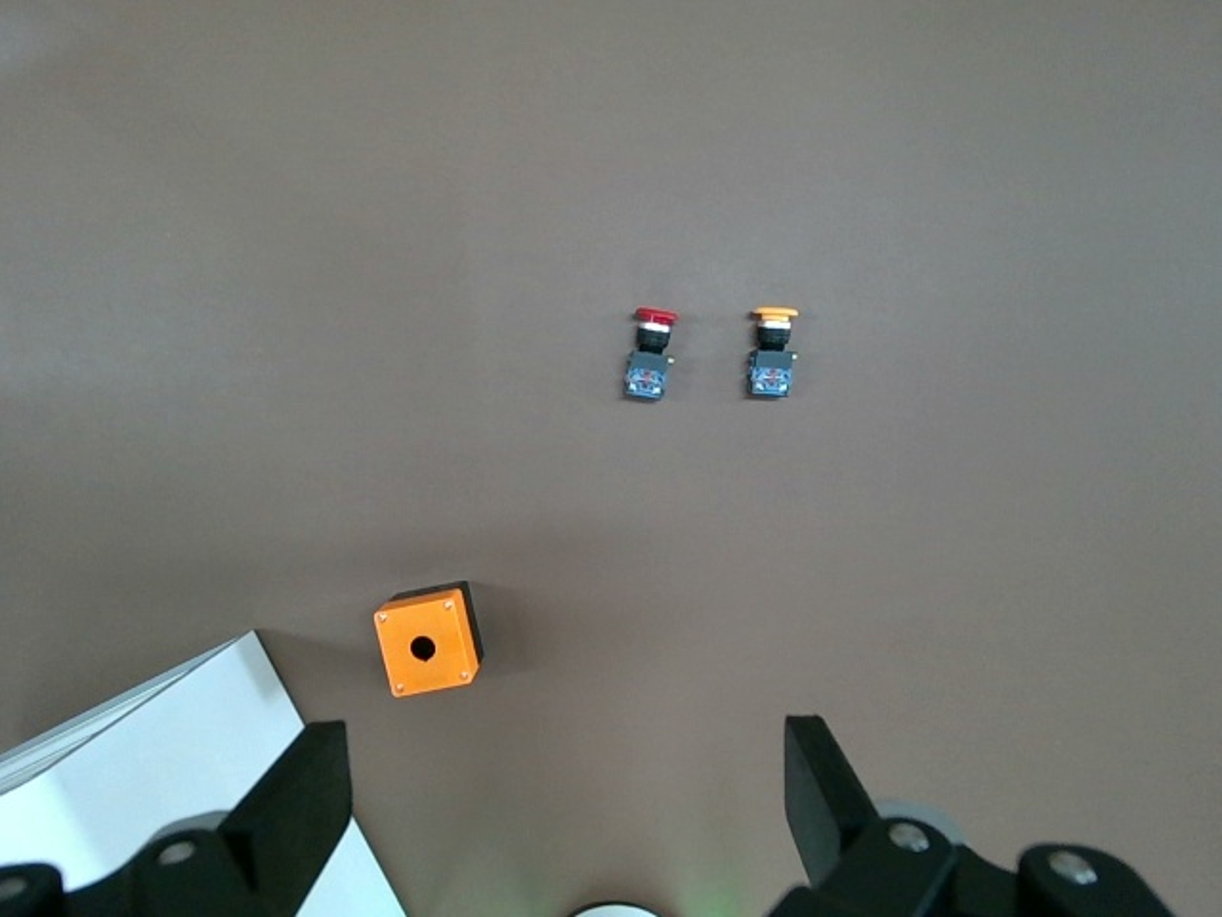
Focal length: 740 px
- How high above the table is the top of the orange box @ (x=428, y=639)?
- 6.2 cm
